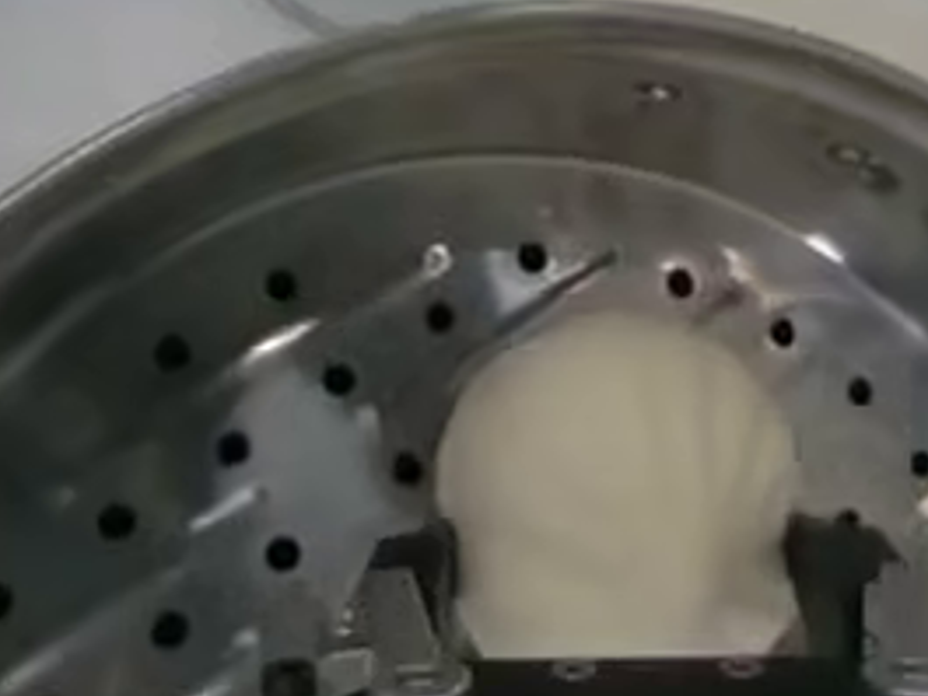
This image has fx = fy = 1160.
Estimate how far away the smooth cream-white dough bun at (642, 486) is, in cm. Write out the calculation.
Real size ≈ 7.4 cm
Edges: (439, 486), (796, 486)
Size in pixels = 796 - 439 = 357 px
Distance from the camera = focal length * real size / size in pixels = 1160 * 7.4 / 357 = 24.0 cm
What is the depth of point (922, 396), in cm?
26.5
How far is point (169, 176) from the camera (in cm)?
23.2
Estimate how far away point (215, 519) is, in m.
0.227
